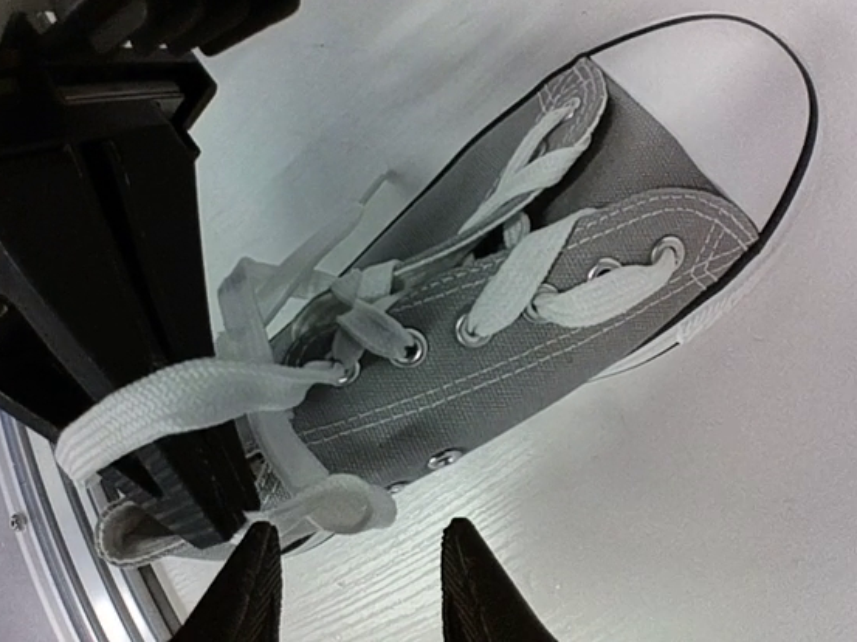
(1) Relative to my gripper, is the grey canvas sneaker on the left or the right? Tell me briefly.
Solution: Going by the photo, right.
(2) Where is the grey canvas sneaker vertically relative to where my hand is pointing, in the wrist camera image? Tell me briefly.
Solution: 49 millimetres up in the tool frame.
(3) How far does the TCP still need to travel forward to reach the level of the grey canvas sneaker? Answer in a sentence.
Solution: The grey canvas sneaker is 44 millimetres ahead.
